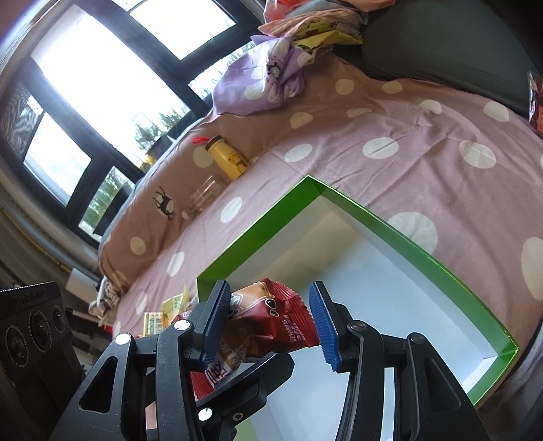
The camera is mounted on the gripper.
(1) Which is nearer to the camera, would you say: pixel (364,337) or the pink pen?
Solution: can't see any pink pen
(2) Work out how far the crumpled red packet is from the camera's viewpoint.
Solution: 4.1 inches
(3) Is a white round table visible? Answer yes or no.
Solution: no
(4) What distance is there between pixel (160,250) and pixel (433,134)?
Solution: 32.4 inches
